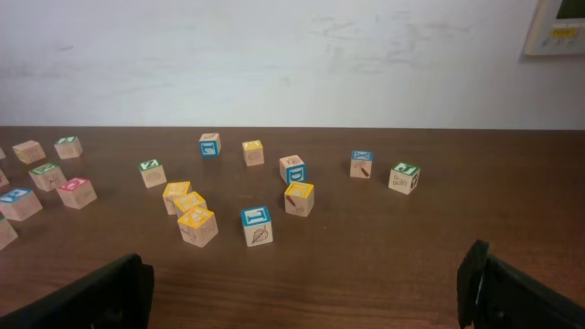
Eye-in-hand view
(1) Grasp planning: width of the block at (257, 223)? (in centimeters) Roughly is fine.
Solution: 3 cm
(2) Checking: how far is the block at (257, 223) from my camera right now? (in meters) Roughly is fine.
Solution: 0.32 m
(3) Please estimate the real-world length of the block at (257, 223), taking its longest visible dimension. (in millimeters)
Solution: 42 mm
